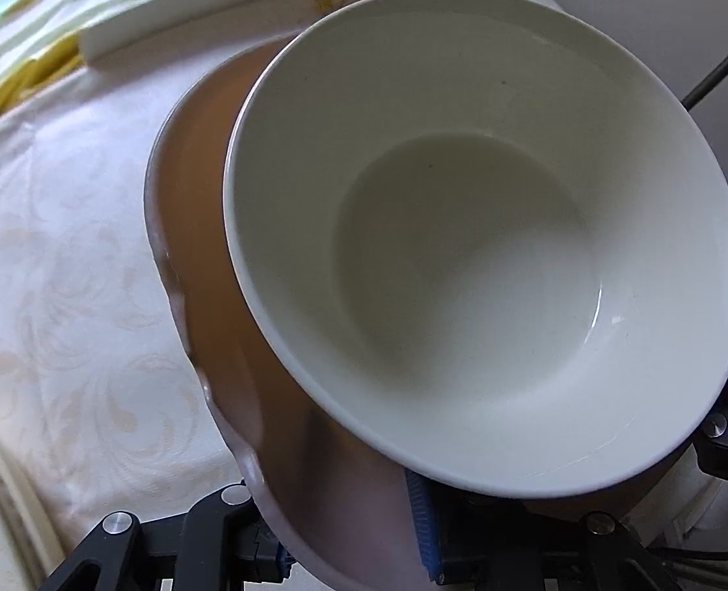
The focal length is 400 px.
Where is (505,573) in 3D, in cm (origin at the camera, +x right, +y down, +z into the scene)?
(2.5, 4.7, 5.3)

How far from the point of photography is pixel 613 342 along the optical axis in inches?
3.62

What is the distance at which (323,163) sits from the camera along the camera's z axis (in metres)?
0.104

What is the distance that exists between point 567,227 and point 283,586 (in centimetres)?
16.5

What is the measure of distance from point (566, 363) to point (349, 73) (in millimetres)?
99

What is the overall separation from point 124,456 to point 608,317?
0.600 feet

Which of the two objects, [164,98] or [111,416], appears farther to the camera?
[164,98]

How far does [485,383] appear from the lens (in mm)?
103

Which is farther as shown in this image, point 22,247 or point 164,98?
point 164,98

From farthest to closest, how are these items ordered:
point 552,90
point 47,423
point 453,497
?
point 47,423 → point 552,90 → point 453,497

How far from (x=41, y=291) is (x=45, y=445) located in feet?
0.250

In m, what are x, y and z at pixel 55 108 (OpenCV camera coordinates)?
(-0.206, -0.131, 0.188)

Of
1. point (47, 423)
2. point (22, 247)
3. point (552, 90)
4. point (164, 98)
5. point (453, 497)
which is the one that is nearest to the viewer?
point (453, 497)

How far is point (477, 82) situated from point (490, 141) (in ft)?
0.067

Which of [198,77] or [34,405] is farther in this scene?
[198,77]

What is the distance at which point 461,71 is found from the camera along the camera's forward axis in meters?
0.104

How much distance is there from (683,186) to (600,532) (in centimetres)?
8.7

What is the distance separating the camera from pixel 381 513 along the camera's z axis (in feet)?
0.270

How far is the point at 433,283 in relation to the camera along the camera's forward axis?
4.45 inches

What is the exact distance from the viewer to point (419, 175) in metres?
0.118

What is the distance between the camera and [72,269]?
15.8 cm

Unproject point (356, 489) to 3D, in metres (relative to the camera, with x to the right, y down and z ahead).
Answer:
(-0.002, 0.044, 0.084)

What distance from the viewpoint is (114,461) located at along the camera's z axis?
0.132m
